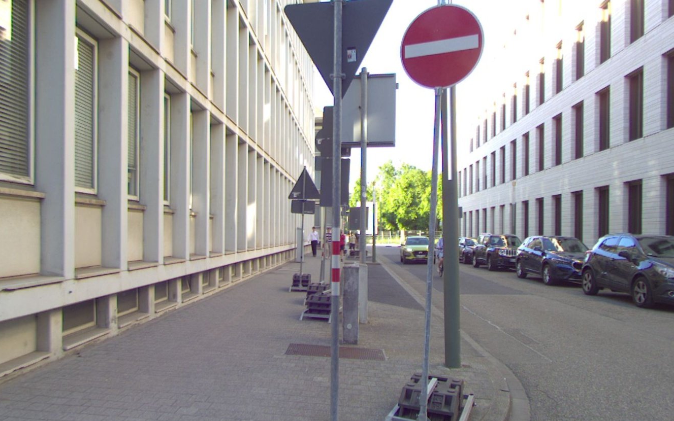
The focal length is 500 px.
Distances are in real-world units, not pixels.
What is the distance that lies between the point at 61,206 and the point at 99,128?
1630mm

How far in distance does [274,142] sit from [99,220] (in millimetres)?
13479

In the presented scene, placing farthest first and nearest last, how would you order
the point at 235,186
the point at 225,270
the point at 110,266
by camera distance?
the point at 235,186 > the point at 225,270 > the point at 110,266

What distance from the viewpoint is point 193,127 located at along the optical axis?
1044 centimetres

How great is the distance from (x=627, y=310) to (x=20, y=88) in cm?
1093

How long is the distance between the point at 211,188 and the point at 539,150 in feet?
78.7

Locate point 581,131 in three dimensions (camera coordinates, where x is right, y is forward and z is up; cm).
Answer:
(1187, 2561, 371)

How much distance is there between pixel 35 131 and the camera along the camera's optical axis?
16.8 ft

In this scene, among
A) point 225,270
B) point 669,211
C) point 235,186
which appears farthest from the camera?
point 669,211

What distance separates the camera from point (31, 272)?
16.2ft

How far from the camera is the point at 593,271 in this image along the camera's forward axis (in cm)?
1407

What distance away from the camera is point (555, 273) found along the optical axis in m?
16.4

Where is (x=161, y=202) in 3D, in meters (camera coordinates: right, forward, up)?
(-2.80, 7.85, 0.13)

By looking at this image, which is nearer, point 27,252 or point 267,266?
point 27,252

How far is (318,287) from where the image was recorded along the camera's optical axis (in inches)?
409

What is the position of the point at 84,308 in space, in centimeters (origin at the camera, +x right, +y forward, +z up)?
(-323, 618, -120)

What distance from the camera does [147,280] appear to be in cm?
724

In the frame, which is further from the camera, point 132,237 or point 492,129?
point 492,129

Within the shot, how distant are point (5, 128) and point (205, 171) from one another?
570 centimetres

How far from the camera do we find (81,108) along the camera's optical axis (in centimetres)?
613

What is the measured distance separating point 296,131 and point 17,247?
23.1 m

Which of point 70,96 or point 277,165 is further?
point 277,165

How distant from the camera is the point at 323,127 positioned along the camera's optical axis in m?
9.76
